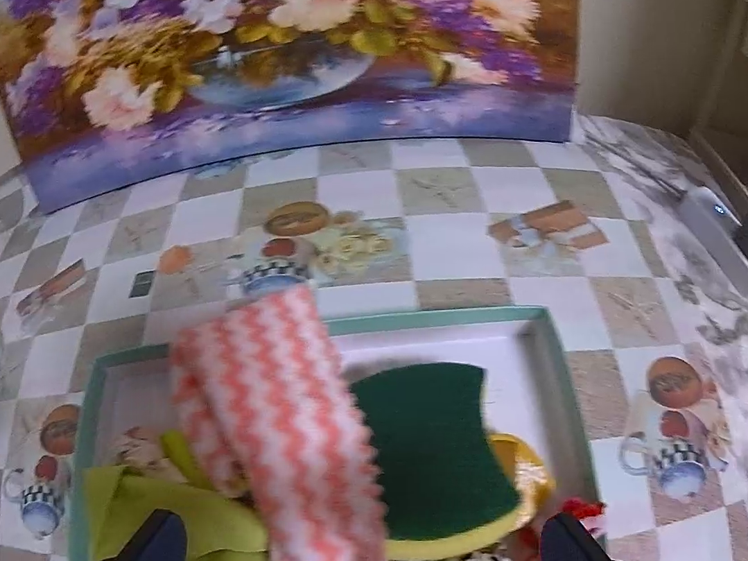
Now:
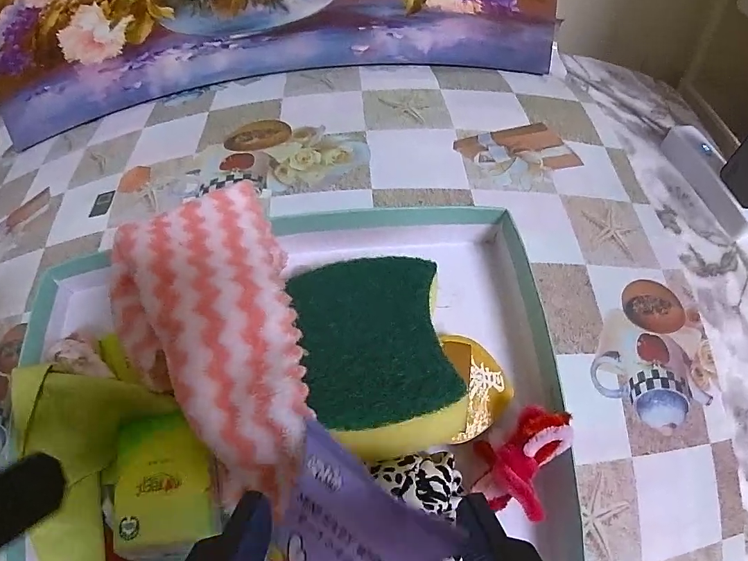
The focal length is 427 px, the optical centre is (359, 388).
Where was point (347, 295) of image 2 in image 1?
[408, 405]
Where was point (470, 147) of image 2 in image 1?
[503, 232]
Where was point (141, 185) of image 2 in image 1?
[182, 267]
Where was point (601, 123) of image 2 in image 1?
[622, 193]
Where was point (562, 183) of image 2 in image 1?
[589, 264]
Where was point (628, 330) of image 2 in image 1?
[652, 409]
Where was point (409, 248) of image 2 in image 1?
[454, 345]
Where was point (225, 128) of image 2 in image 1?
[262, 209]
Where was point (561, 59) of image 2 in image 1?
[580, 123]
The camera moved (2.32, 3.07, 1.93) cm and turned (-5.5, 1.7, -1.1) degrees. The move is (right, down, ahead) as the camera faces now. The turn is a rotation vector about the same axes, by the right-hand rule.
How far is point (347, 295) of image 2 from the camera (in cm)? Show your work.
Same point in image 1: (408, 405)
Lens distortion: small
Without the rotation = (408, 405) rotated by (5.5, -1.7, 1.1) degrees = (395, 365)
Disparity in y = 365 - 295 = 70 px
Pixels from centre = 365 - 388 = -23 px
Depth = (focal length * move down - pixels from centre * move ahead) / disparity = (427 * 3.07 - (-23) * 1.93) / 70 = (1310.89 - (-44.39)) / 70 = 1355.28 / 70 = 19.4 cm
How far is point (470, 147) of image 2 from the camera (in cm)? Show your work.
Same point in image 1: (503, 232)
Lens distortion: too large to triangulate
Estimated depth ~ 27.1 cm
